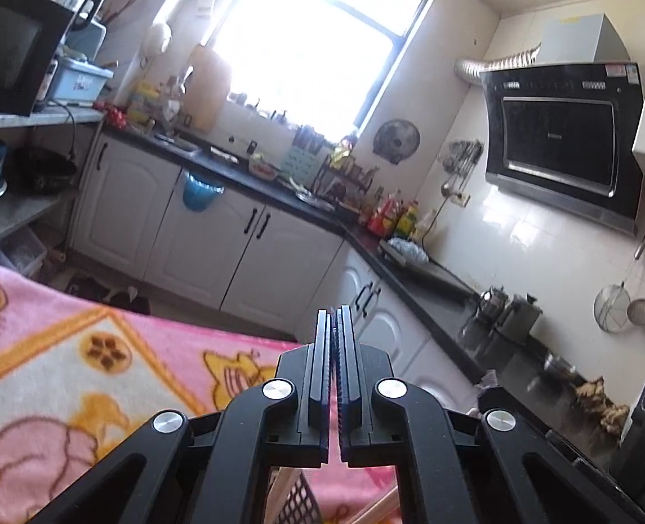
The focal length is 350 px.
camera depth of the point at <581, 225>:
3.6ft
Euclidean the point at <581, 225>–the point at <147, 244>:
6.1ft
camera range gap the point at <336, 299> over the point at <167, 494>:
4.8ft
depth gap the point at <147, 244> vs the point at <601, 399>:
2.5ft
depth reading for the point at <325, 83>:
6.5ft
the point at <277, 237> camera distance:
5.2ft
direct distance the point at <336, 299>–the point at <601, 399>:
3.7ft
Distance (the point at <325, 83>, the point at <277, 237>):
3.6ft
